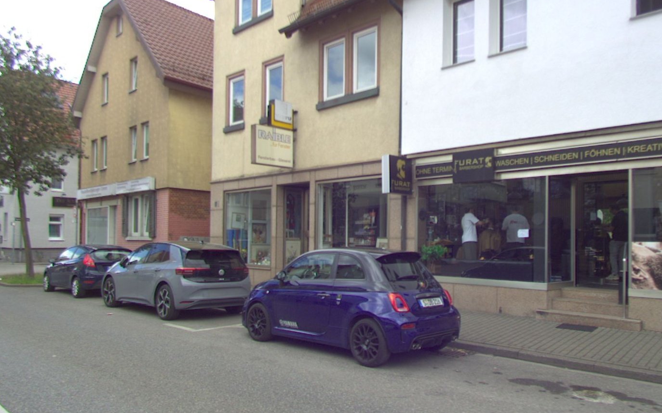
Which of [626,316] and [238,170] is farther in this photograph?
[238,170]

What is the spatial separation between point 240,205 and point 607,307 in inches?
466

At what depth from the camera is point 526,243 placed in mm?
10940

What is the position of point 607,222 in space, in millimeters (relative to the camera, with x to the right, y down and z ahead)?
(6584, 362, 10964)

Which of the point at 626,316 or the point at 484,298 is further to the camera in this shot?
the point at 484,298

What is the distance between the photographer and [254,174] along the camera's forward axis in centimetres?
1501

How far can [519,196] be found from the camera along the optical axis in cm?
1147

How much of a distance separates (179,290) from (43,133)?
13.5 metres

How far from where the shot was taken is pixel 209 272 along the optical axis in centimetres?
962

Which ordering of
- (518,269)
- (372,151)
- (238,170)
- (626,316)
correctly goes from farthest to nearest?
(238,170)
(372,151)
(518,269)
(626,316)

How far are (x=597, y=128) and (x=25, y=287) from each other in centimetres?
1755

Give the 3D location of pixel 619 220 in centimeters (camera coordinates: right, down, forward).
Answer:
(657, 30, 1046)

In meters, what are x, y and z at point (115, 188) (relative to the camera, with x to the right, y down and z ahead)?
(-9.37, -0.72, 21.99)

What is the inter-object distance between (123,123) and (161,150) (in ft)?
12.8

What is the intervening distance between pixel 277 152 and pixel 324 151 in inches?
51.1

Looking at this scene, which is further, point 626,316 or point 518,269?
point 518,269

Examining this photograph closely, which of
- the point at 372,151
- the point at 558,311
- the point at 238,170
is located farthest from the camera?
the point at 238,170

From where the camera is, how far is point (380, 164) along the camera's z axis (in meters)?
11.4

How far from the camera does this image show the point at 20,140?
60.7 feet

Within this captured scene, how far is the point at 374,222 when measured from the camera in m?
13.3

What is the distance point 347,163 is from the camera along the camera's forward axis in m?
12.2

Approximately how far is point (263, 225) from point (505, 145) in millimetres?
10631

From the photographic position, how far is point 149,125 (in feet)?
67.2
